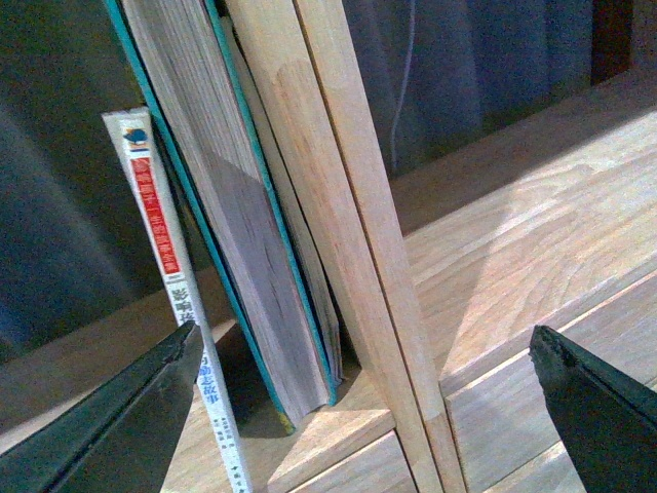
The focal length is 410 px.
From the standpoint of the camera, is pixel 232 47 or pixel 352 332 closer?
pixel 232 47

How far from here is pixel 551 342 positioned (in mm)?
93

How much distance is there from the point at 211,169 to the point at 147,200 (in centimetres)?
3.6

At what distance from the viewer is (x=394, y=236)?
201mm

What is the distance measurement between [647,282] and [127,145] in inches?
13.89

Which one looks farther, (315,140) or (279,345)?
(279,345)

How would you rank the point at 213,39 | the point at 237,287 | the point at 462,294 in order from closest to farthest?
the point at 213,39 < the point at 237,287 < the point at 462,294

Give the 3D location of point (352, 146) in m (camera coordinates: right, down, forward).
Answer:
(0.010, -0.045, 0.175)

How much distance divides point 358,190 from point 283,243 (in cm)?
5.0

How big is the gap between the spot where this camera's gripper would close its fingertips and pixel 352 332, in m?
0.15

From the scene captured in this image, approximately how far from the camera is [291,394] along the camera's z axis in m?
0.25

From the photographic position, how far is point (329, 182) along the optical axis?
17.7 cm

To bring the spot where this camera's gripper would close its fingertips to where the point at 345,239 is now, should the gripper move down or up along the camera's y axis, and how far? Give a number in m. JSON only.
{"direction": "up", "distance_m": 0.027}

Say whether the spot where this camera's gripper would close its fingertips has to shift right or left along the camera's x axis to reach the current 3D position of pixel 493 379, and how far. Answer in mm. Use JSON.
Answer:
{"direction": "right", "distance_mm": 104}

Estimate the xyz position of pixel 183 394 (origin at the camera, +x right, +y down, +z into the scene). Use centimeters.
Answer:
(-3.2, 3.1, 8.9)

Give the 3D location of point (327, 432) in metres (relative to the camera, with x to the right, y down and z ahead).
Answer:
(0.000, 0.112, 0.253)

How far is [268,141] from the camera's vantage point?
0.19 metres

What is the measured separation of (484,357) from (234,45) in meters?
0.23

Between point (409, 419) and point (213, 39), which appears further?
point (409, 419)

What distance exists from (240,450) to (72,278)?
414 mm

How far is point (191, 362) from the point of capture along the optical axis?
0.09 meters

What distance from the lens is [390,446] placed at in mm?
262

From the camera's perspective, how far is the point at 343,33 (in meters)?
0.16

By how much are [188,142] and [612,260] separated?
30.8 cm

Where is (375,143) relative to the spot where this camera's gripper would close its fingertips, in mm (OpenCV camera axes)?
(12, -69, 77)

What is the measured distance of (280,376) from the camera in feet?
0.79

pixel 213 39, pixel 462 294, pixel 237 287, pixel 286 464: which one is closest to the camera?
pixel 213 39
